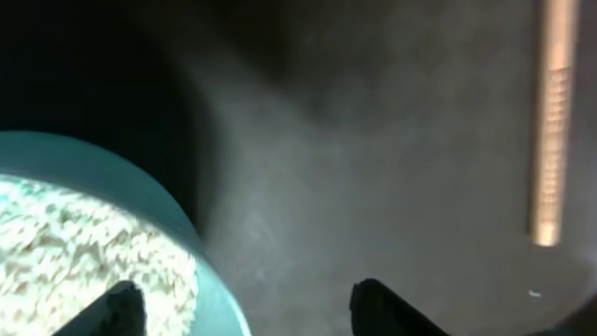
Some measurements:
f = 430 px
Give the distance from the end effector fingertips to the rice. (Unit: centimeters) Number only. 7.8
